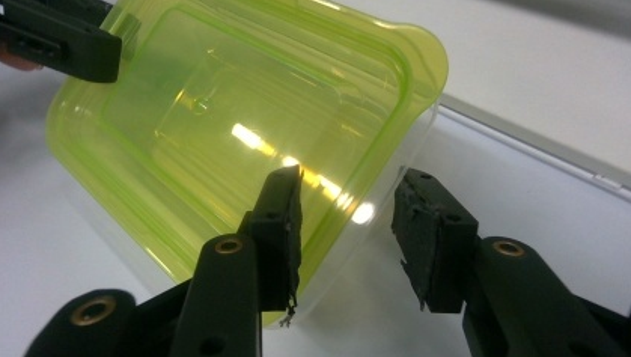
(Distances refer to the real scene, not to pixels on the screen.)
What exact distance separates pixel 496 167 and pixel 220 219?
13.2 centimetres

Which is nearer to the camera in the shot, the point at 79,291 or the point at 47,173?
the point at 79,291

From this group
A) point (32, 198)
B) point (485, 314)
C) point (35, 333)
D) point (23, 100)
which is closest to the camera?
point (485, 314)

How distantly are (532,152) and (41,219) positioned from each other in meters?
0.262

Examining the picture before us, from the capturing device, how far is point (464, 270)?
72 millimetres

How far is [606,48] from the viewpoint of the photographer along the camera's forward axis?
166 millimetres

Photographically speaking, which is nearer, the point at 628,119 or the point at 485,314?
the point at 485,314

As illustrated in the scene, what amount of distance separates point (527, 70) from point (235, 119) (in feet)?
0.494

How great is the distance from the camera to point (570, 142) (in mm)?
145

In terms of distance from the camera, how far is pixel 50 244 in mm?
173

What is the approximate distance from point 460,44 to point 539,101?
0.174 feet

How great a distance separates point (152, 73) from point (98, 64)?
0.036 metres

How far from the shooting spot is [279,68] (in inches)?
6.36

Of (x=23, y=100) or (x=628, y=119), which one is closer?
(x=628, y=119)

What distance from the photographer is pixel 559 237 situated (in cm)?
14.0

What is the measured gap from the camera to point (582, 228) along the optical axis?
140mm

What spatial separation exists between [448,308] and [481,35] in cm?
16.8

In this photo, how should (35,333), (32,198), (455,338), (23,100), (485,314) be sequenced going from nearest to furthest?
(485,314) → (455,338) → (35,333) → (32,198) → (23,100)

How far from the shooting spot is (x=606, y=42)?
6.59 inches

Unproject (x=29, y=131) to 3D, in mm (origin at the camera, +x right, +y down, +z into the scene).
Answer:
(-191, -31, 217)

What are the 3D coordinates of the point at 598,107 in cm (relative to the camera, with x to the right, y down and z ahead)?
(13.1, -3.3, 15.1)

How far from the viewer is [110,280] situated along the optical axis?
15.9 cm

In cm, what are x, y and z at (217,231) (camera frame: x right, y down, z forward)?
(-4.0, 2.2, 13.5)
